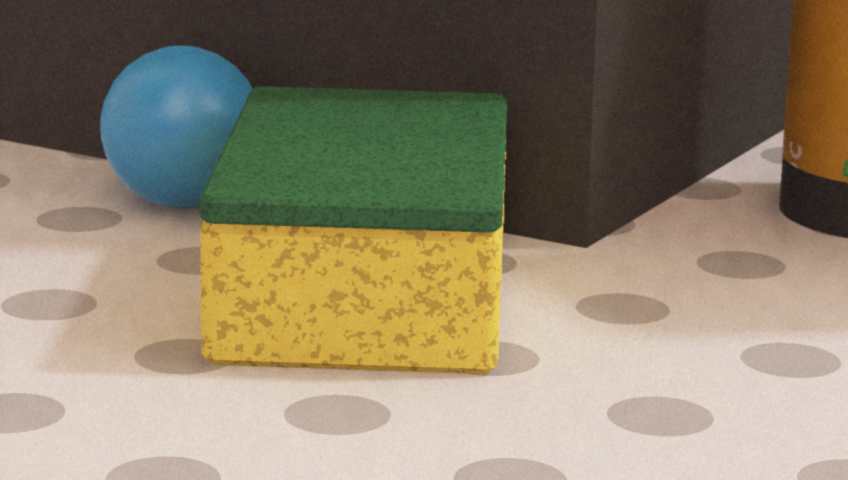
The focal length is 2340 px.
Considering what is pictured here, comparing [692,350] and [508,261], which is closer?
[692,350]

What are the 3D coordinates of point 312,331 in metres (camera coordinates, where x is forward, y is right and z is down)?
(0.507, -0.024, 0.020)

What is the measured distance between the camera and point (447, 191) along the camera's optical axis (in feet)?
1.665

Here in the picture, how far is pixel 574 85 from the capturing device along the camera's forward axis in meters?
0.587

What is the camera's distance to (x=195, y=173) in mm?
604

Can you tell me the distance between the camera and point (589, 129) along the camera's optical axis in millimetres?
588

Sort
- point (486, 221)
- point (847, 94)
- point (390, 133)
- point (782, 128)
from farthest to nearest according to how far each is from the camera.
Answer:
point (782, 128) > point (847, 94) > point (390, 133) > point (486, 221)

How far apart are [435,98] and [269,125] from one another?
49mm

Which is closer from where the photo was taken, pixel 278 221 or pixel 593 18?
pixel 278 221

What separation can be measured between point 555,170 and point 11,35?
175 mm

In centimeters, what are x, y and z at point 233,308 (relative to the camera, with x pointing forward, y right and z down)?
(50.6, -4.1, 1.5)

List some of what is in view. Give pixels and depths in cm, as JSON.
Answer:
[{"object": "ball", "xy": [171, 122], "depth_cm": 59.9}]

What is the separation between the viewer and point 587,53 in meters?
0.583

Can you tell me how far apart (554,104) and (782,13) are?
0.433 feet

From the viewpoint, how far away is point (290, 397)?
0.495 m

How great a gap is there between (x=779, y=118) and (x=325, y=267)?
24.7 cm

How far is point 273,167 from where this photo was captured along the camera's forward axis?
0.523 m

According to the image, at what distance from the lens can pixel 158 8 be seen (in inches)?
25.38
